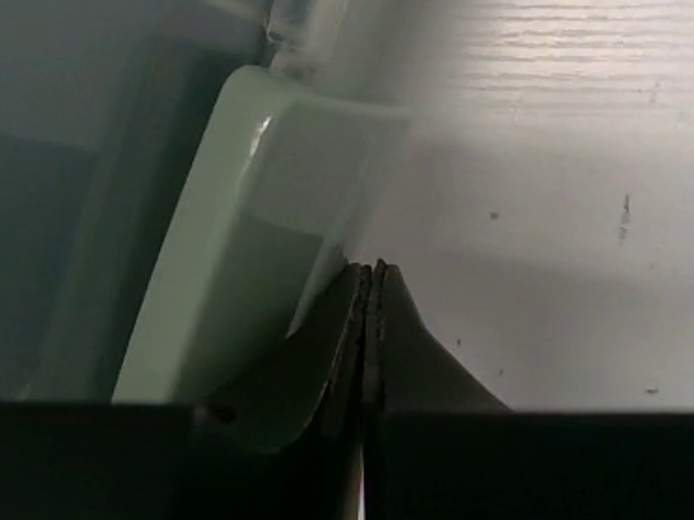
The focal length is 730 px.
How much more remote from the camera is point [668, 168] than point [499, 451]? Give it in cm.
17.5 cm

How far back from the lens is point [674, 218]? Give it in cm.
21.1 cm

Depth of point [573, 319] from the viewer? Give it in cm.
22.5 cm

